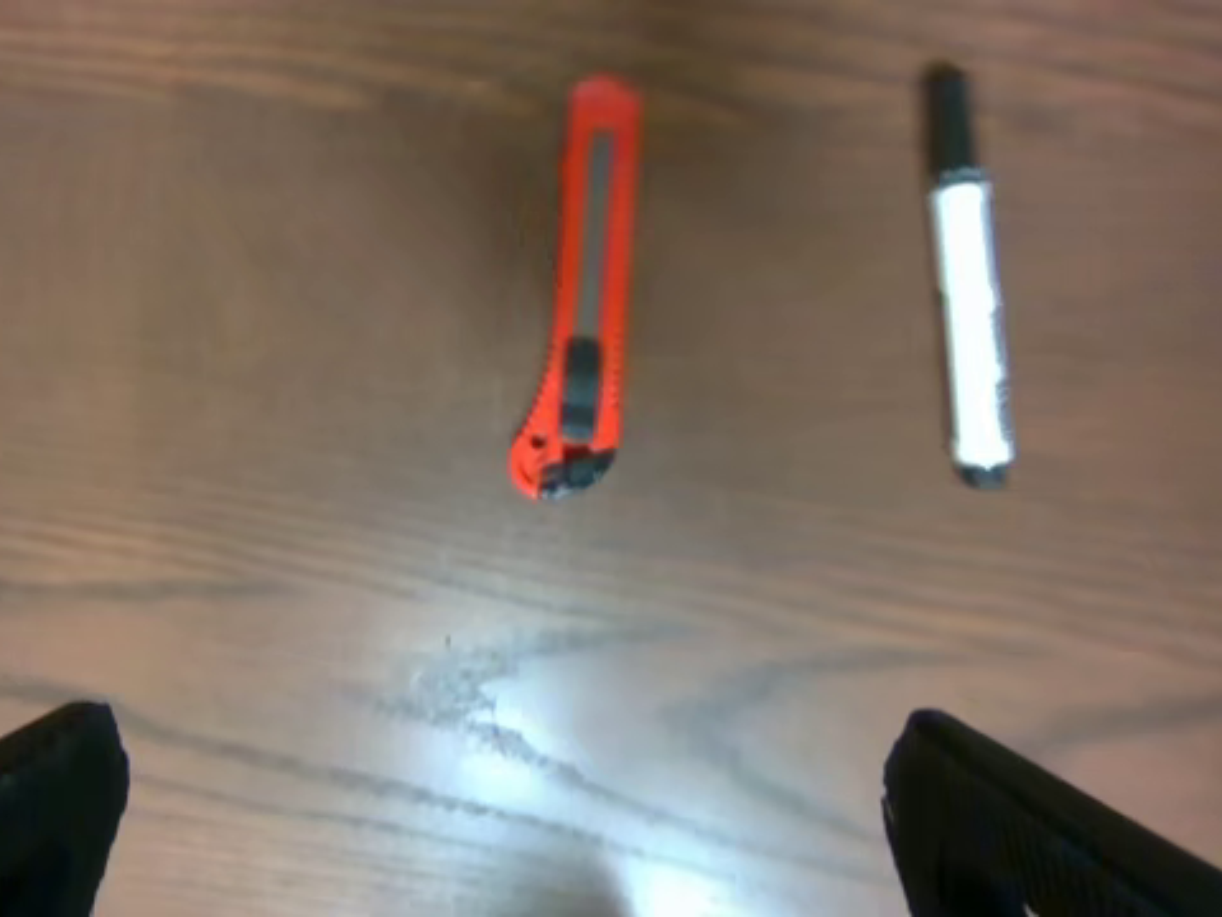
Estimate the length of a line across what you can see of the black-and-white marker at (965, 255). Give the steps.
Actual span ≈ 14.4 cm
Opposite edges: (948, 66), (987, 487)
Apparent span = √((987 − 948)² + (487 − 66)²) = 423 px
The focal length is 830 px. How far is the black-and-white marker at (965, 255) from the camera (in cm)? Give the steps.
Depth = focal length × actual span / apparent span = 830 × 14.4 / 423 = 28.3 cm
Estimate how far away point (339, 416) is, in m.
0.311
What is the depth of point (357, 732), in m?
0.315
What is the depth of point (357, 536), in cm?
31.2
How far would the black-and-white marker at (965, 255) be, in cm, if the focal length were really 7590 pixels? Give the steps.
Depth = focal length × actual span / apparent span = 7590 × 14.4 / 423 = 258.4 cm
